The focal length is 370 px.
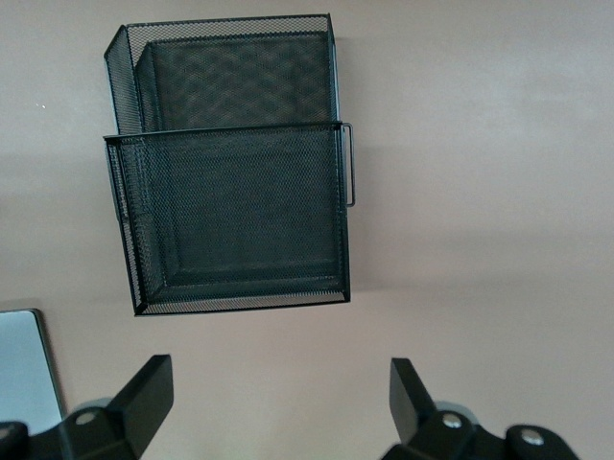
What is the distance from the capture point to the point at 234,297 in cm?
43.8

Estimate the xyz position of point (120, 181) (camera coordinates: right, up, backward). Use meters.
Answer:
(-0.206, 0.054, -0.403)

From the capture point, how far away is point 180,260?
550 mm

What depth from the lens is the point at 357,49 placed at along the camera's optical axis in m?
0.51

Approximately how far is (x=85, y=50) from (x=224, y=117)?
205 mm

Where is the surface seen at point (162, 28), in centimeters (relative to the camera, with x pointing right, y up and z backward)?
(-17.8, 24.6, -44.5)

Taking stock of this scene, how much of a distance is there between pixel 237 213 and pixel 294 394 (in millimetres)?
315

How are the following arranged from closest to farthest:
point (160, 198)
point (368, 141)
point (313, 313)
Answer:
1. point (160, 198)
2. point (368, 141)
3. point (313, 313)

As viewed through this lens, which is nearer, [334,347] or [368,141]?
[368,141]

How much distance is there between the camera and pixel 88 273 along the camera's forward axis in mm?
562

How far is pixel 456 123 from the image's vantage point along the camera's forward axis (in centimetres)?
52.9

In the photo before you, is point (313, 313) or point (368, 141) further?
point (313, 313)

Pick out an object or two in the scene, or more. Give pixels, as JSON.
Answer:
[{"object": "black two-tier wire mesh tray", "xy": [231, 163]}]

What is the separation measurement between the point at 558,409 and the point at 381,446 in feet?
1.01

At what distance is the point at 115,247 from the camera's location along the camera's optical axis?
0.56 metres

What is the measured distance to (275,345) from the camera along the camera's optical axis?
1.945 ft

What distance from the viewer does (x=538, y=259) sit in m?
0.57

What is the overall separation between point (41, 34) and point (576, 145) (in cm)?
76.3
